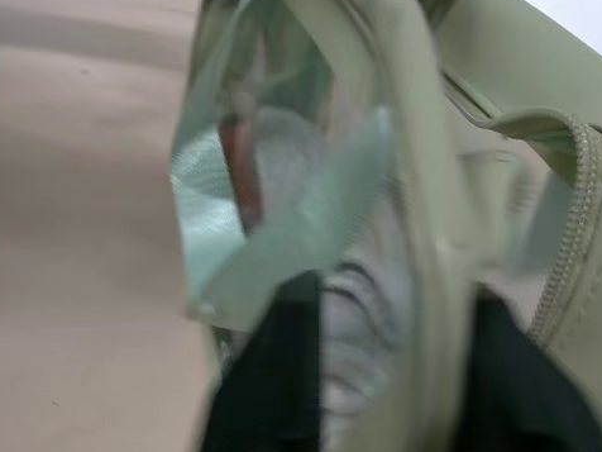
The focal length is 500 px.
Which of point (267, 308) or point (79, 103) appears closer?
point (267, 308)

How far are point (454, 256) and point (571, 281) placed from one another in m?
0.022

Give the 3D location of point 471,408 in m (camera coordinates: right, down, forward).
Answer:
(0.023, 0.025, 0.066)

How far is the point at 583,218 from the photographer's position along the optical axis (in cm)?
8.1

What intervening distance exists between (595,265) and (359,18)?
7.7 cm

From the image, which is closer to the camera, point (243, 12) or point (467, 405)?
point (467, 405)

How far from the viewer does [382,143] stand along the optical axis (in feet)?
0.316

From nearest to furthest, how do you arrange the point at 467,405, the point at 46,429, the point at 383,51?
the point at 467,405 → the point at 383,51 → the point at 46,429

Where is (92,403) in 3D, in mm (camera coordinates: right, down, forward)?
(-74, 63, 179)

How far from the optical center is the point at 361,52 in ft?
0.387

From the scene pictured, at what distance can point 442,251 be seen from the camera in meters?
0.076

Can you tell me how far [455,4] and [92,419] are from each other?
0.595 ft

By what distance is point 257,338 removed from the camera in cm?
7.3

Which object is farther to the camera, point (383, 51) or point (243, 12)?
point (243, 12)

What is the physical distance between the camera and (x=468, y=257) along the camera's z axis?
76mm

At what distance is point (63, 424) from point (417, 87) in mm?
160

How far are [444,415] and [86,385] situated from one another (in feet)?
0.508

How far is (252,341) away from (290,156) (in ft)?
0.364

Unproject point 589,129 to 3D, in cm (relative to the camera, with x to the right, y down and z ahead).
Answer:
(5.5, -1.8, 9.1)

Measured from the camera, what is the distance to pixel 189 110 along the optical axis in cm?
20.7

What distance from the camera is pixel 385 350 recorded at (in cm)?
8.0

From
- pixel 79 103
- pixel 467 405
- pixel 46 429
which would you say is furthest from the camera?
pixel 79 103

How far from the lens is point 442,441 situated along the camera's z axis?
6.9 cm
